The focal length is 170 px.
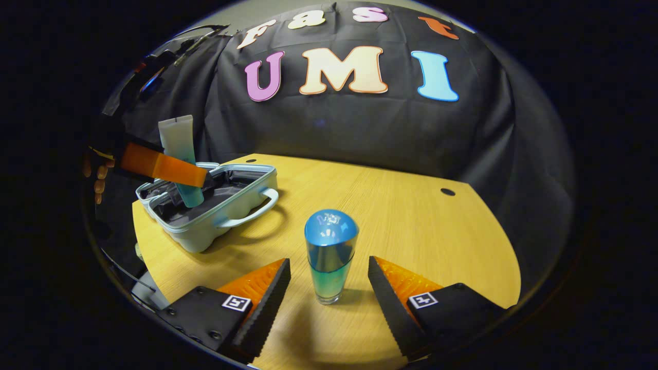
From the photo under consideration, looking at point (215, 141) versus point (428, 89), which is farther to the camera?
point (215, 141)

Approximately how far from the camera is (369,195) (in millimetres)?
457

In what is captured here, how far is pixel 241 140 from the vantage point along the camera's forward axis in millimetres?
827

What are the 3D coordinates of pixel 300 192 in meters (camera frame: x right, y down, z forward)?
(-0.079, 0.011, 0.461)

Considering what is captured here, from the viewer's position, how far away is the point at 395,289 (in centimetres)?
8.6

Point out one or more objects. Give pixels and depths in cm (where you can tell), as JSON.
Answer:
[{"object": "suitcase", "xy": [220, 206], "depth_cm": 26.2}, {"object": "blue bottle", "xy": [330, 252]}, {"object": "tube", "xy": [180, 140]}]

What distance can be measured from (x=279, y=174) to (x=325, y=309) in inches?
20.11

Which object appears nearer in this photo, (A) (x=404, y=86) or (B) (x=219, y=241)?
(B) (x=219, y=241)

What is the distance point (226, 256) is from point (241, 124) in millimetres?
835

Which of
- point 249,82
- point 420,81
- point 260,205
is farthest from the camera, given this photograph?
point 249,82

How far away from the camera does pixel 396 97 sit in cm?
51.0

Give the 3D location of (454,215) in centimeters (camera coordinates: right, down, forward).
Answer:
(34.4, 8.1, 35.2)

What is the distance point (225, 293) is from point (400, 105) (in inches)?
28.23

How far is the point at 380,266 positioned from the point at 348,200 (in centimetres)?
30.9

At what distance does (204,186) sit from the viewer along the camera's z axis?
0.385 m

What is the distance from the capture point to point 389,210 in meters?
0.386

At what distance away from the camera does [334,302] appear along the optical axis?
175 millimetres

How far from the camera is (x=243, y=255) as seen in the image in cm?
24.4
